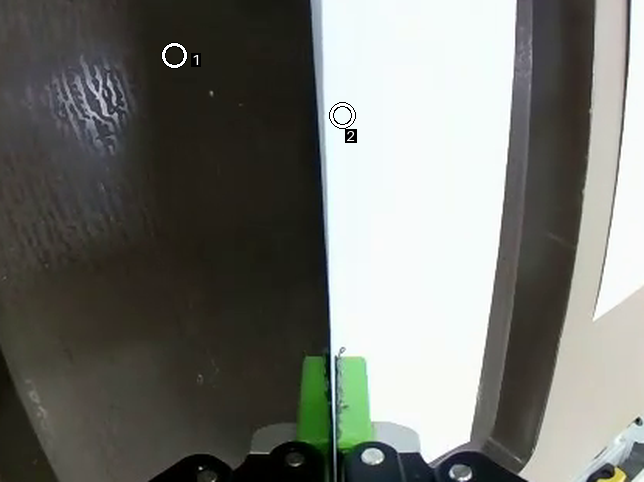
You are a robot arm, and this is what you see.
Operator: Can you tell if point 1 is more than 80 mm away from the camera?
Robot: yes
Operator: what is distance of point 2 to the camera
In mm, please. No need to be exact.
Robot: Roughly 202 mm from the viewpoint.
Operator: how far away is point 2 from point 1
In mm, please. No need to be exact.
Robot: roughly 67 mm
